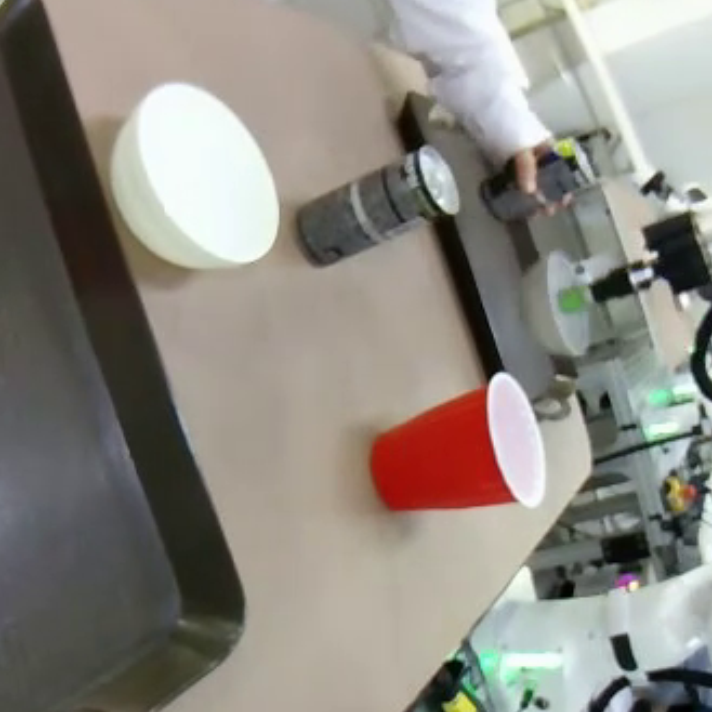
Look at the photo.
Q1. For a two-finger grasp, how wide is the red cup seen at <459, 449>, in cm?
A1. 7.9 cm

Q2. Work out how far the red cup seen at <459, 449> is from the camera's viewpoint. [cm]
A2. 52.6 cm

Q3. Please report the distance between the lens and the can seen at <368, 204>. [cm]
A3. 52.7 cm

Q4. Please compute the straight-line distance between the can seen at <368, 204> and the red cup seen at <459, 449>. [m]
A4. 0.182 m

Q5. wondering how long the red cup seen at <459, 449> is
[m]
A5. 0.130 m

